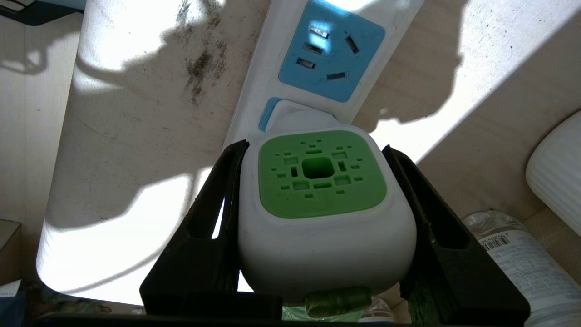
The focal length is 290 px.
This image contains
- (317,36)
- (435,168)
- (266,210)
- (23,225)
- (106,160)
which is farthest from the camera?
(23,225)

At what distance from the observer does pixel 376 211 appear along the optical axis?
74 mm

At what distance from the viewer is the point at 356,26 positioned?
5.53 inches

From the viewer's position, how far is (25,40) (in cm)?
80.9

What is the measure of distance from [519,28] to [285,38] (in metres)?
0.135

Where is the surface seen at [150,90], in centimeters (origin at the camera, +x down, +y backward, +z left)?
(-3.9, -15.5, 7.4)

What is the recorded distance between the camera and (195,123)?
170 mm

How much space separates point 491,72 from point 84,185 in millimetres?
268

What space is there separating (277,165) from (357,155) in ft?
0.080

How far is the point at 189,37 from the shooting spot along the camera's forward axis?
0.140 m

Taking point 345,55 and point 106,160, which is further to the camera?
point 106,160

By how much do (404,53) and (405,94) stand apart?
26mm

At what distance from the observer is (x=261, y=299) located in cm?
6.0

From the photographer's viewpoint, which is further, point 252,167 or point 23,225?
point 23,225

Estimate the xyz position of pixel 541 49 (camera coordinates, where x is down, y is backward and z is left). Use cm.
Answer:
(-6.9, -17.4, -15.0)

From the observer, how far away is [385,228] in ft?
0.237

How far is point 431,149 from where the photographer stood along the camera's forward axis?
0.691 ft

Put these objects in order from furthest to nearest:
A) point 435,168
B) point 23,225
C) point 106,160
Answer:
point 23,225 > point 435,168 > point 106,160

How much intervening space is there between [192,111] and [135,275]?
17.0 cm

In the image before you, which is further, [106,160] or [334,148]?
[106,160]

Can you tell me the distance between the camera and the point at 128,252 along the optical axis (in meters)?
0.233

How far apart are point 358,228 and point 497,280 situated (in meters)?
0.032

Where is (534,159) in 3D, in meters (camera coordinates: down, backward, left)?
(-0.004, -0.217, -0.182)
